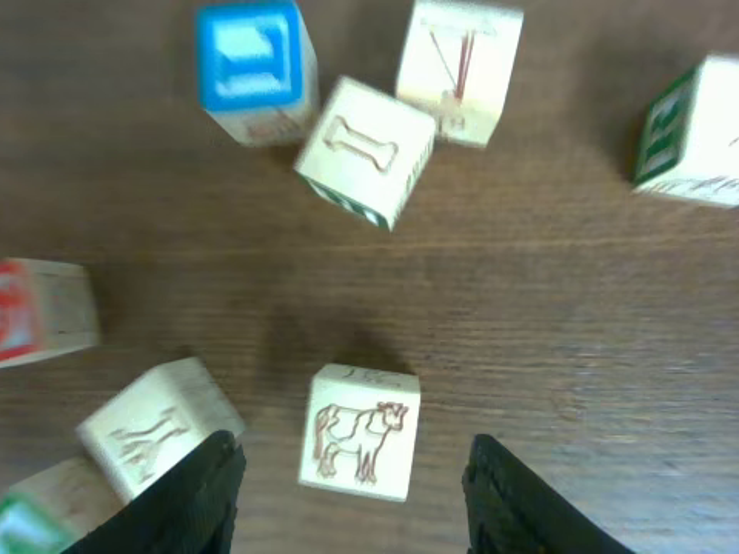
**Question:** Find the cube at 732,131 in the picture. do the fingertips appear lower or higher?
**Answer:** Lower.

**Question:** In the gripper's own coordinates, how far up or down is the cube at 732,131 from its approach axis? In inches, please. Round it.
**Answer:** Up by 2 inches.

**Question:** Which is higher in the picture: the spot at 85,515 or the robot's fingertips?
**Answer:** The robot's fingertips.

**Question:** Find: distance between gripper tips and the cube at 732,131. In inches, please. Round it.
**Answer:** 5 inches.

